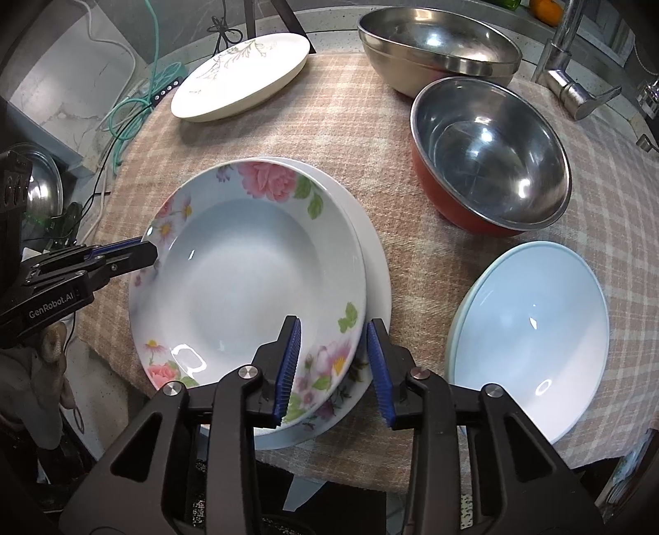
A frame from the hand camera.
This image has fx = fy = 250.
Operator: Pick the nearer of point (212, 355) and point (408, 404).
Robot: point (408, 404)
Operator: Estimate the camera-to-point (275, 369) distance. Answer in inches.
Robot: 3.2
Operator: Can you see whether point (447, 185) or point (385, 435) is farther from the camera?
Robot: point (385, 435)
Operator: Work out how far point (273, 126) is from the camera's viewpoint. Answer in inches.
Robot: 8.3
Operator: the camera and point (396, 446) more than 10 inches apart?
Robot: nope
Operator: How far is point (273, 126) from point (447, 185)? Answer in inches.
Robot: 6.9
